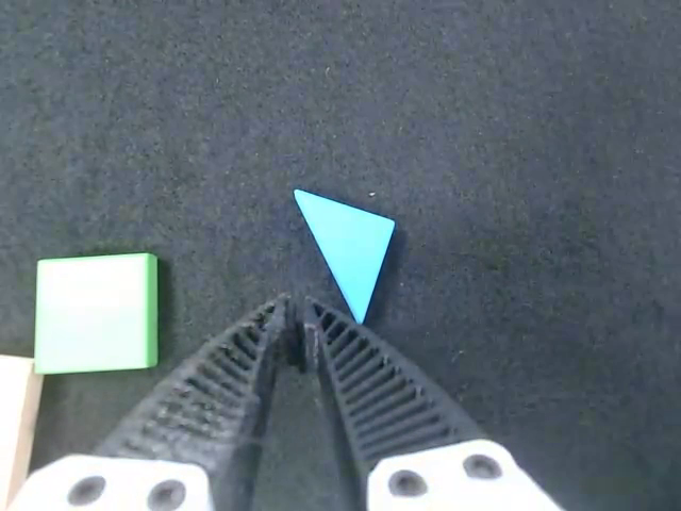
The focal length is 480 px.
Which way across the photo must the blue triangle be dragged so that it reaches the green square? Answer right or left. left
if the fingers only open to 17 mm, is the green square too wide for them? Yes.
